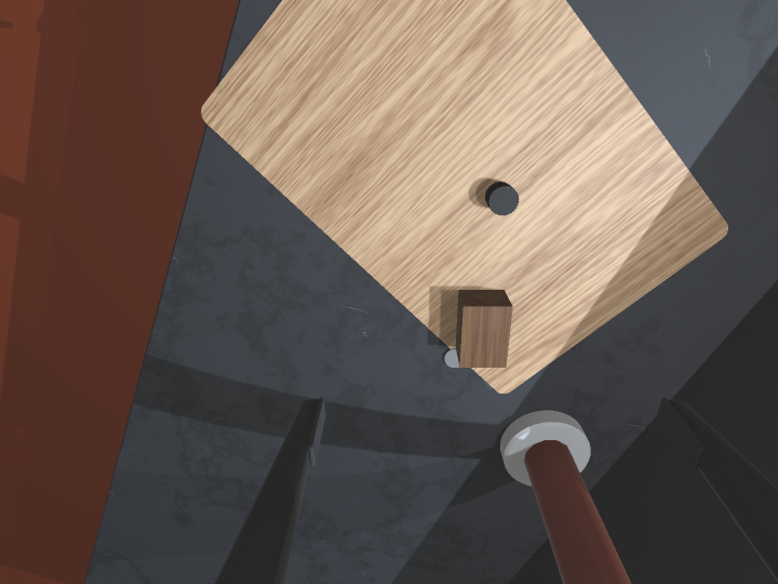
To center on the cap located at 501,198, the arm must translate right.
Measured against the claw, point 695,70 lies right.
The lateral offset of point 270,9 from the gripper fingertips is 11.9 centimeters to the left.
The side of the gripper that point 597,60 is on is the right.
